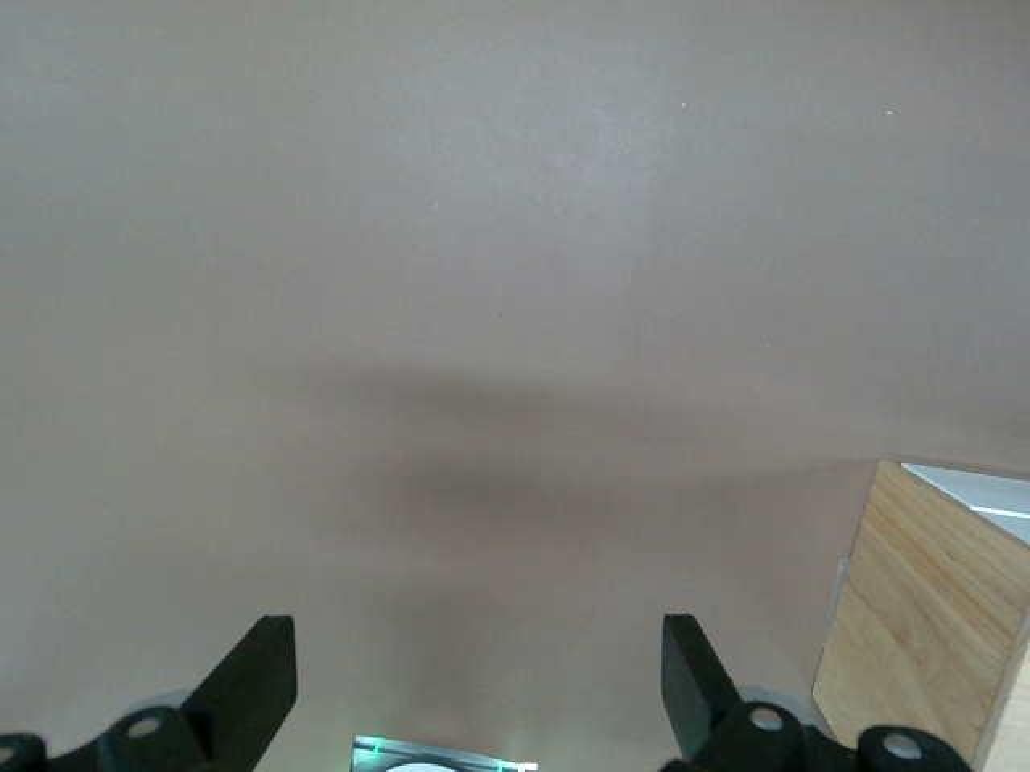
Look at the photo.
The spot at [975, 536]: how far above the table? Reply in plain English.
It's 12.5 centimetres up.
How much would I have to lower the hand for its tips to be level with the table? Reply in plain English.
The tips are 39.5 centimetres up.
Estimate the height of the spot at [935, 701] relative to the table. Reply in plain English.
It's 14.1 centimetres up.
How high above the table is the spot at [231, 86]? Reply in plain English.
Its height is 0.0 centimetres.
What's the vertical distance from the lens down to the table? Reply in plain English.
The camera is at 53.9 centimetres.
